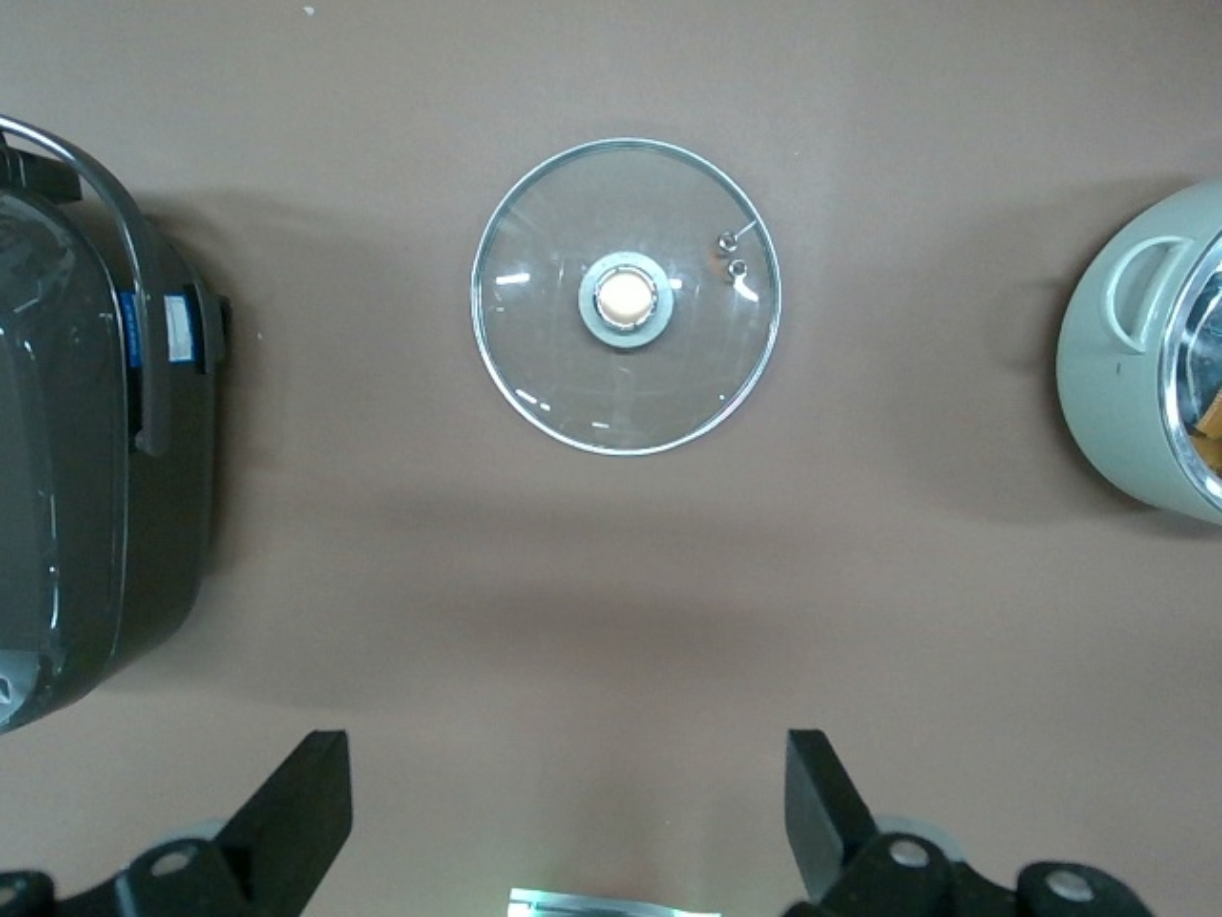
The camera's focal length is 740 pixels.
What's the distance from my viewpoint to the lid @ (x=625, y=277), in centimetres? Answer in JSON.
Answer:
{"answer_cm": 51.7}
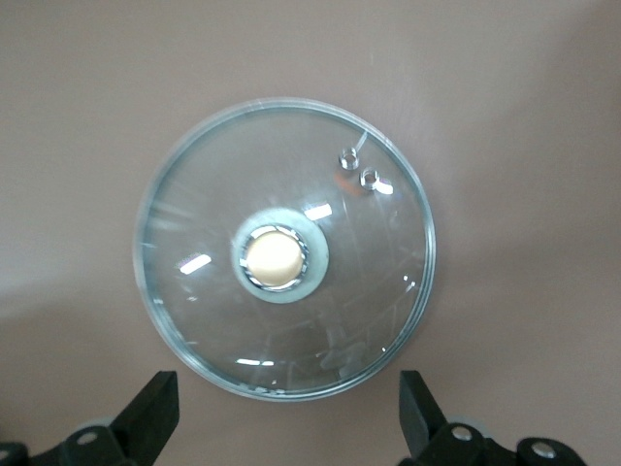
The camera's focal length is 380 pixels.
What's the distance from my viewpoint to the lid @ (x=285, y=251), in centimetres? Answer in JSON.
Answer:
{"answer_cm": 24.9}
